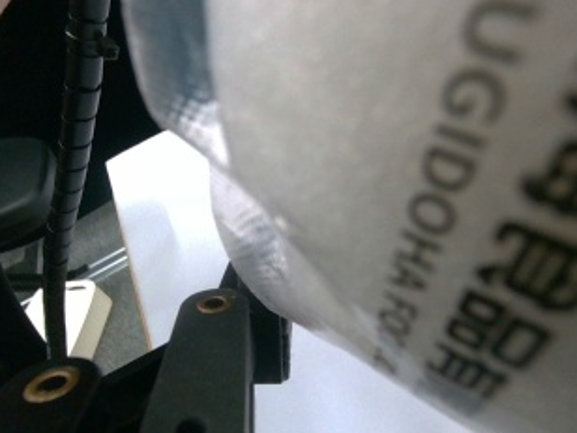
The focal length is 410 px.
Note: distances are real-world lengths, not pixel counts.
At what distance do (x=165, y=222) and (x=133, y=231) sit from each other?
1.03 inches

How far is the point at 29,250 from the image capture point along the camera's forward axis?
137.8 cm

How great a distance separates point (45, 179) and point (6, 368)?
0.173 m

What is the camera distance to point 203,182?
32.3cm

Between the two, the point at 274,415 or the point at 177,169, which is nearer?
the point at 274,415

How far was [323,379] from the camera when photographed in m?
0.202

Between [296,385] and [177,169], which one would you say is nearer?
[296,385]

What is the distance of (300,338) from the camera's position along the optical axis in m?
0.219

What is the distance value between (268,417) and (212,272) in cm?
9.9

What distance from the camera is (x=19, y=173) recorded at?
0.245 meters

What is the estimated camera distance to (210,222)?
0.294m

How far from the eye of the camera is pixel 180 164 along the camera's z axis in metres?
0.346

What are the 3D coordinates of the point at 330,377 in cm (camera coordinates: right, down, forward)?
(2.1, 8.1, 20.2)

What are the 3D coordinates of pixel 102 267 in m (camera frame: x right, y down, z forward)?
(-0.560, 0.153, 1.263)

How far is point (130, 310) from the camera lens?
1.149 m

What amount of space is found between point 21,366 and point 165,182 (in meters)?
0.181

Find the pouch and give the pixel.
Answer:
(480, 199)
